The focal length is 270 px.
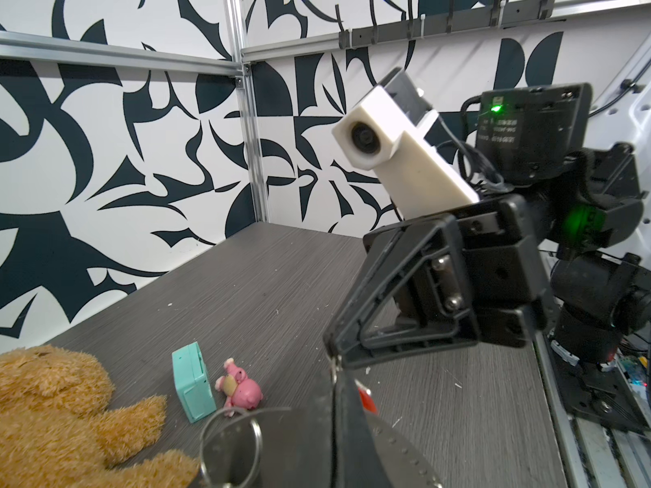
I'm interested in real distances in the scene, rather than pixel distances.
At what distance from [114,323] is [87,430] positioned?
257 millimetres

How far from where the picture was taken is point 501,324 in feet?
0.45

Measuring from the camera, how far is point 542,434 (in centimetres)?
29.6

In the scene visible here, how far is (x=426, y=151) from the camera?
5.66 inches

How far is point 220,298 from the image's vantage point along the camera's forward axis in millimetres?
541

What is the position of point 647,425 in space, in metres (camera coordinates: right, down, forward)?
(0.343, 0.181, 0.289)

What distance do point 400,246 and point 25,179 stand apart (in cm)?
60.6

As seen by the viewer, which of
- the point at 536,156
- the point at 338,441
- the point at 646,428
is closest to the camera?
the point at 338,441

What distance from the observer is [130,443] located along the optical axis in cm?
29.5

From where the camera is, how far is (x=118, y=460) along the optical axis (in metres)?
0.29

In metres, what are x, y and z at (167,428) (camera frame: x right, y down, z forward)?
(-0.182, 0.198, 0.326)

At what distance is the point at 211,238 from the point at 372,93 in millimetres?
737

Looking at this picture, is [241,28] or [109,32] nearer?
[109,32]

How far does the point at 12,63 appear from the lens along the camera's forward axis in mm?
411

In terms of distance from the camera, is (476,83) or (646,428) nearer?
(646,428)

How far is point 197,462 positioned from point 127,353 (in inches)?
11.08

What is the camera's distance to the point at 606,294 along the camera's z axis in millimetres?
288

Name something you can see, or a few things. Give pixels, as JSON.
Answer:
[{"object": "red tag", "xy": [367, 399]}, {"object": "dotted black strap", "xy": [392, 452]}, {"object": "keyring", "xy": [258, 439]}]
